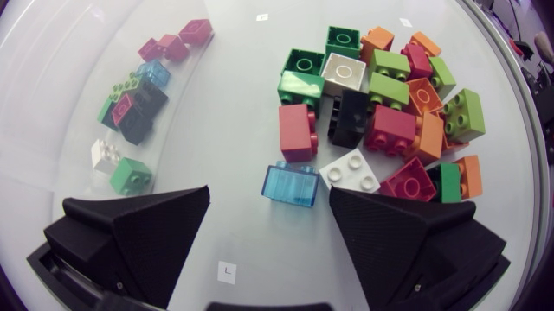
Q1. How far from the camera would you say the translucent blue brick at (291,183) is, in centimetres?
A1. 11.2

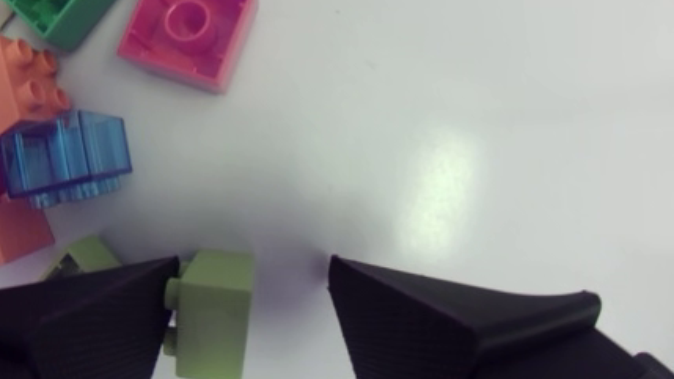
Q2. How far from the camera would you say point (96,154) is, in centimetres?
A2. 7.8

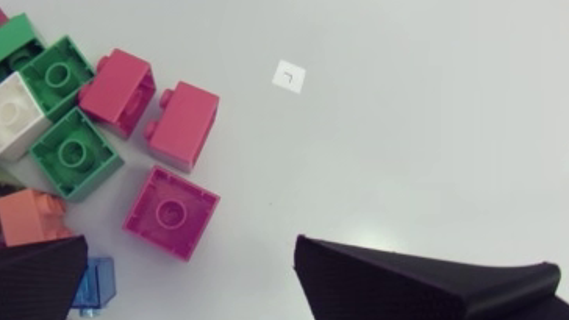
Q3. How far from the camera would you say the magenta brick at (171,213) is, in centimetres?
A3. 14.7

